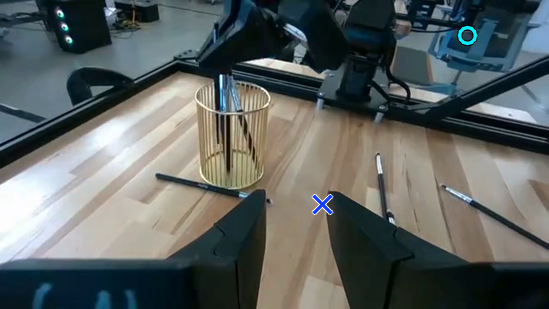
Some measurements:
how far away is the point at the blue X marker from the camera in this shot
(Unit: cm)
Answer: 32.1 cm.
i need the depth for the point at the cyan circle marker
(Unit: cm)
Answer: 217.5 cm.
